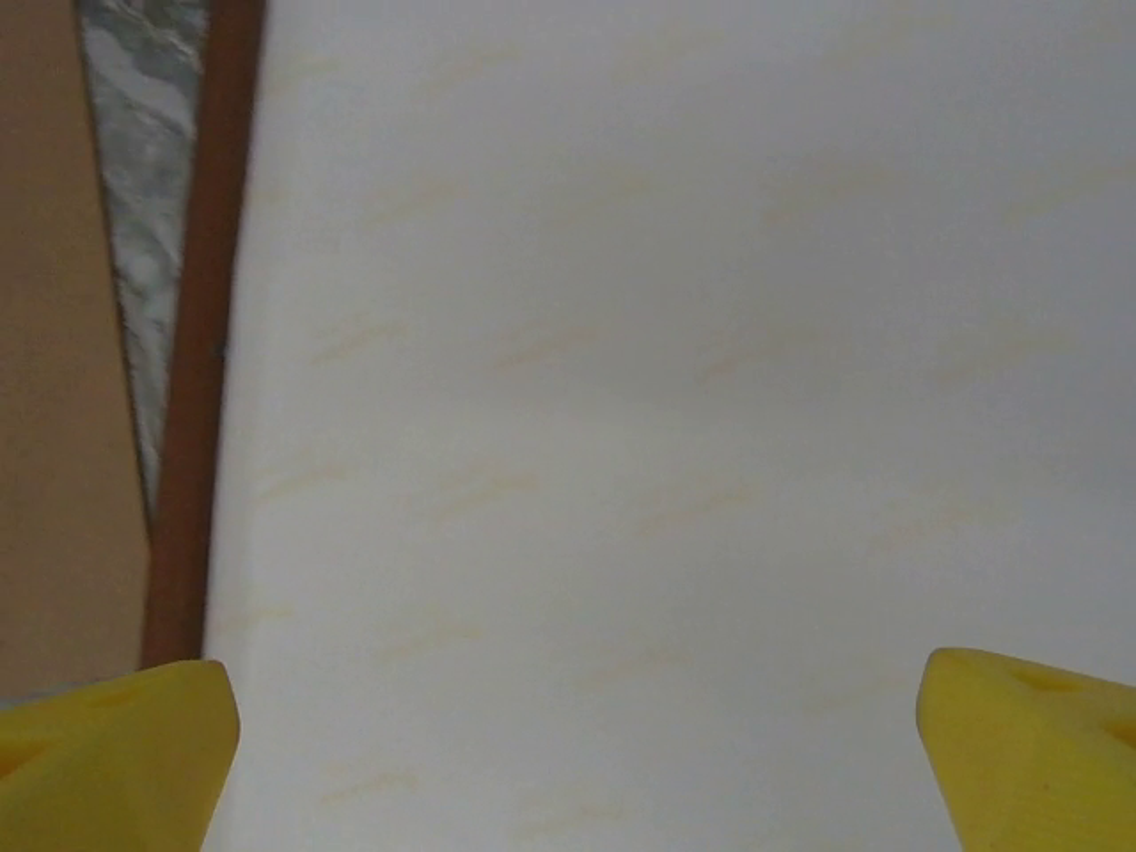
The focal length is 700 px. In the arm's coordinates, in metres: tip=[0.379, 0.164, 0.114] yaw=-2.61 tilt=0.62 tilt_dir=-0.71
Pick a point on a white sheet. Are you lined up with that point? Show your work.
White sheet: at (684, 354)
Where the gripper would land if lowered straight down: (658, 605)
Offset right in the picture: about 0.010 m
Offset up in the picture: about 0.067 m
Picture right, in the arm's axes = (cos(yaw), sin(yaw)) = (cos(-2.61), sin(-2.61)) = (-0.862, -0.507)
Picture up, in the arm's axes = (-sin(yaw), cos(yaw)) = (0.507, -0.862)
Move = offset right * picture right + offset up * picture up = 0.010 * (-0.862, -0.507) + 0.067 * (0.507, -0.862) = (0.025, -0.063) m
Goal = tip + move = (0.379, 0.164) + (0.025, -0.063) = (0.404, 0.101) m
Length of the move = sqrt(0.025^2 + (-0.063)^2) = 0.068 m
Lined up (within 0.02 m)? 0.068 >= 0.02, so no
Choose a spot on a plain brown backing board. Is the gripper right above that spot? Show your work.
Plain brown backing board: at (73, 513)
Where the gripper would land if lowered straight down: (658, 605)
Offset right in the picture: about -0.192 m
Offset up in the picture: about 0.028 m
Picture right, in the arm's axes = (cos(yaw), sin(yaw)) = (cos(-2.61), sin(-2.61)) = (-0.862, -0.507)
Picture up, in the arm's axes = (-sin(yaw), cos(yaw)) = (0.507, -0.862)
Move = offset right * picture right + offset up * picture up = -0.192 * (-0.862, -0.507) + 0.028 * (0.507, -0.862) = (0.180, 0.073) m
Goal = tip + move = (0.379, 0.164) + (0.180, 0.073) = (0.559, 0.237) m
Length of the move = sqrt(0.180^2 + 0.073^2) = 0.194 m
Lined up (within 0.02 m)? 0.194 >= 0.02, so no
